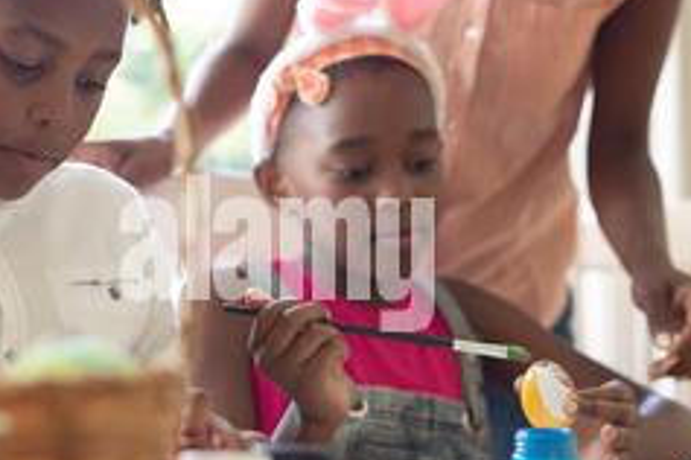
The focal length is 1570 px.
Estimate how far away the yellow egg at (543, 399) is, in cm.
109.9
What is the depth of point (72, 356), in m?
0.537
